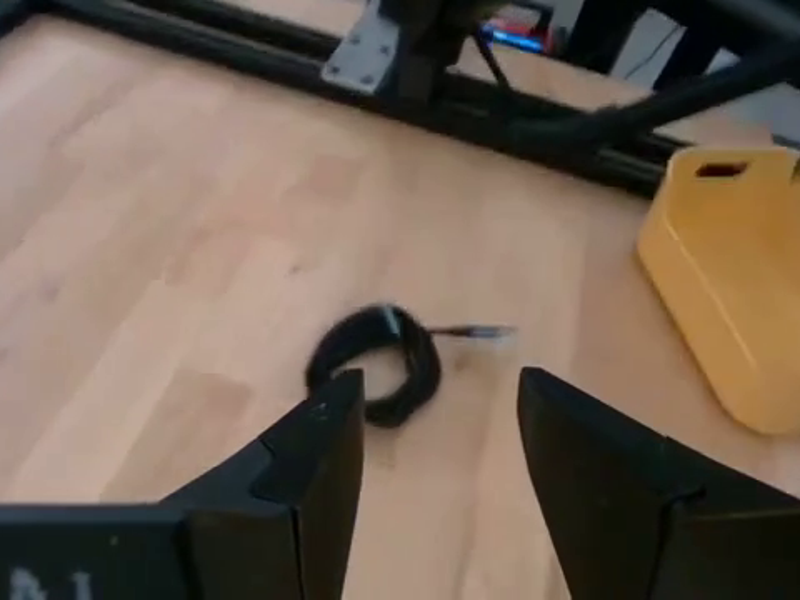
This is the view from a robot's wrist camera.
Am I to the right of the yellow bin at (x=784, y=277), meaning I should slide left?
Nope
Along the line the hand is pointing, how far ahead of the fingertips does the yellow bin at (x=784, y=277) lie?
31.2 cm.
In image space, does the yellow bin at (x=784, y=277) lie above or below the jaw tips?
Above.
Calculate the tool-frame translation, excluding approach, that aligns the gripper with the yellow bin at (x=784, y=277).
Right 30.1 cm and down 6.9 cm.
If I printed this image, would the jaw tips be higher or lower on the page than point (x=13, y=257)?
Lower.
